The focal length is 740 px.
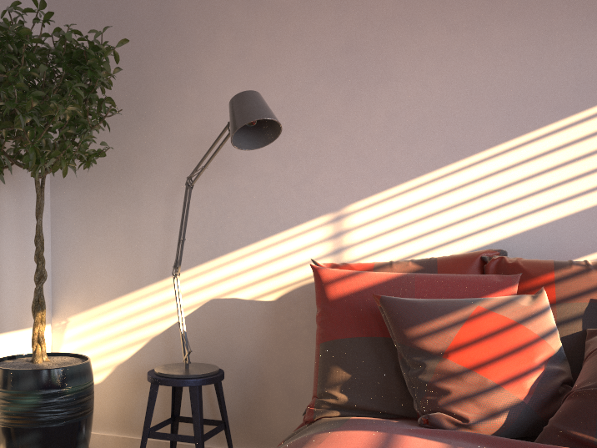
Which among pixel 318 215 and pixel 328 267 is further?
pixel 318 215

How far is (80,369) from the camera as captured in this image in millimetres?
2978

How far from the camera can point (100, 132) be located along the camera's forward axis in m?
3.61

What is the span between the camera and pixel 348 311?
2554 mm

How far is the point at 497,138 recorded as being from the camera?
303 cm

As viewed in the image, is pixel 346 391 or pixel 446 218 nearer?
pixel 346 391

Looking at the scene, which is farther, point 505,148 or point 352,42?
point 352,42

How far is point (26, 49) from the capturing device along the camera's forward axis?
2.91 metres

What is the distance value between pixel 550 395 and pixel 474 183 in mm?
1101

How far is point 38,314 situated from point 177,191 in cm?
86

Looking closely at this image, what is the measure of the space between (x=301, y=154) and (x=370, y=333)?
1.08m

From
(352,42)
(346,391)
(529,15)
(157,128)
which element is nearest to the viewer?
(346,391)

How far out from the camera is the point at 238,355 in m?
3.38

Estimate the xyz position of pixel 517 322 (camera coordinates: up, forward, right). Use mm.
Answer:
(-314, 2370, 696)

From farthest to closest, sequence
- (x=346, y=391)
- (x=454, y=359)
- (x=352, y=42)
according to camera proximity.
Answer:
(x=352, y=42) > (x=346, y=391) > (x=454, y=359)

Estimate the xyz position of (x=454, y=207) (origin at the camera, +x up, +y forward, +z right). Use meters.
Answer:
(0.07, 3.08, 0.64)

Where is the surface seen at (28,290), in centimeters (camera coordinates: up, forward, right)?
(-32, 353, -132)

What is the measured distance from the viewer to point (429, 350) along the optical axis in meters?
2.27

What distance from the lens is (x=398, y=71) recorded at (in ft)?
10.4

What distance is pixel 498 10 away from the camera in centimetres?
303

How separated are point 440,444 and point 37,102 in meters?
1.83

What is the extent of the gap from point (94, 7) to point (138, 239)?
115 centimetres

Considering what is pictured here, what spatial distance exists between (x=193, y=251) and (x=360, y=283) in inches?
43.0
